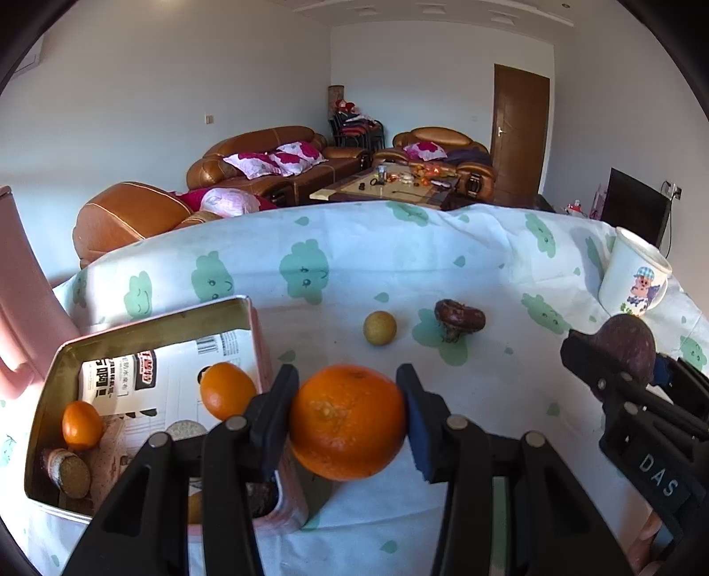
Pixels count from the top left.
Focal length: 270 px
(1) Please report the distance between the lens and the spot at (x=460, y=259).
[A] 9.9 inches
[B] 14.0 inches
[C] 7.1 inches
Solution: A
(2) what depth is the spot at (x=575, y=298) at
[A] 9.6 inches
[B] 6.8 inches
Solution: A
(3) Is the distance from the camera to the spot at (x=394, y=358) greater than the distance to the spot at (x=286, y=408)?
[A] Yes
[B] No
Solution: A
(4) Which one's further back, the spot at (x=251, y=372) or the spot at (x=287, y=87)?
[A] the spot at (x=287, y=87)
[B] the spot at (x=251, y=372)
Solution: A
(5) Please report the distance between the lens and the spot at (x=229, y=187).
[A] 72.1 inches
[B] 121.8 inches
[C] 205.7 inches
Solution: A
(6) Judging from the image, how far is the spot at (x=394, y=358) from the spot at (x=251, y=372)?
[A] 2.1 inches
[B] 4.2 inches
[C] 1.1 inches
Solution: B
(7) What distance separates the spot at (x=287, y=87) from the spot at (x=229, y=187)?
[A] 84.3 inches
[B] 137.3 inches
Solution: A
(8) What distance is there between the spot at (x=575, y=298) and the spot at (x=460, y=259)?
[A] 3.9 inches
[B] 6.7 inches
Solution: B
